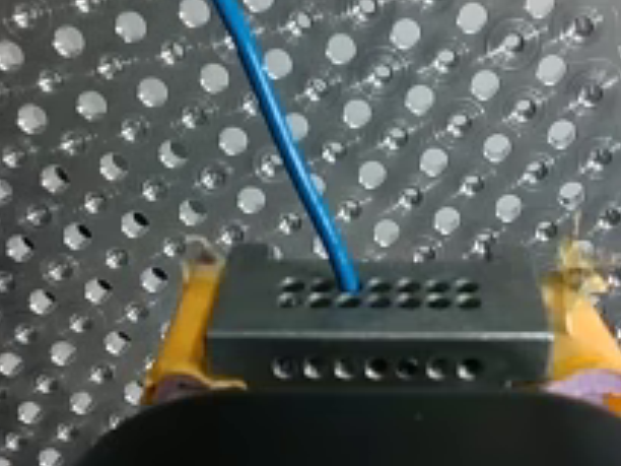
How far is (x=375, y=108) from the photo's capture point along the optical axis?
0.281m

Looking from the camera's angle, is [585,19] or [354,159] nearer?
[585,19]

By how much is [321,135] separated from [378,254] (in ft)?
0.143

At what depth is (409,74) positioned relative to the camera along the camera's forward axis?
27.6 centimetres

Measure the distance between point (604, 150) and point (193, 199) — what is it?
5.19 inches

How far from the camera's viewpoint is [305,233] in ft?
0.980

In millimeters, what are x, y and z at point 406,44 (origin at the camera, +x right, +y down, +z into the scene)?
(29, -57, 272)

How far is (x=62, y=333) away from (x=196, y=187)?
0.245 feet

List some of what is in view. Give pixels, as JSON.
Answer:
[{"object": "blue cable", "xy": [257, 68]}]

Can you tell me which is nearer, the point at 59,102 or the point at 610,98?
the point at 610,98

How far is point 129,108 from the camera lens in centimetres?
29.1

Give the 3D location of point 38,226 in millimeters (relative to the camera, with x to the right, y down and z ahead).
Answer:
(-90, -2, 310)

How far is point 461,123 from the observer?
10.98 inches

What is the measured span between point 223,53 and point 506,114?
0.088 m

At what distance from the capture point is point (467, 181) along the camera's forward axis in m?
0.285

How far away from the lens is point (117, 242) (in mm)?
308

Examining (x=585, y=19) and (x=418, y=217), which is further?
(x=418, y=217)

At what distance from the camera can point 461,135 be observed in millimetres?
280
